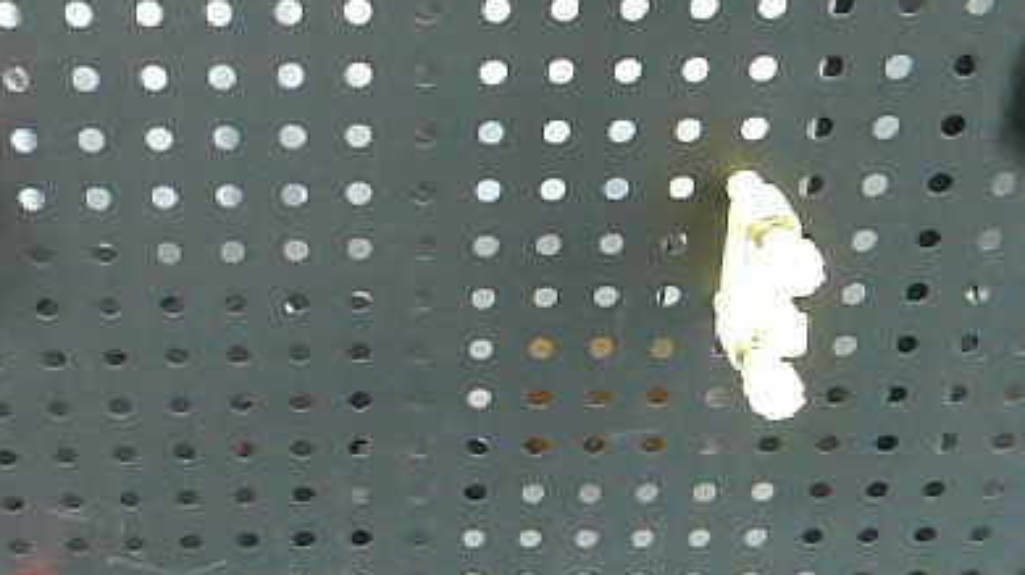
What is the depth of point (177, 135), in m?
0.306
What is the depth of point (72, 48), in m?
0.295
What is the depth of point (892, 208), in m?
0.325
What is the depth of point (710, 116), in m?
0.308
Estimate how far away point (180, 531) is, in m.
0.361
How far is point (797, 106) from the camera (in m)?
0.308
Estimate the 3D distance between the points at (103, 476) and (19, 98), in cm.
11.2
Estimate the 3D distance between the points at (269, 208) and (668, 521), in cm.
14.8
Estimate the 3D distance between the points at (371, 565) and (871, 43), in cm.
19.5
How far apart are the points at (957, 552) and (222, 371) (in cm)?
21.6
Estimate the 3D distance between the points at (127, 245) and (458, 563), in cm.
13.5
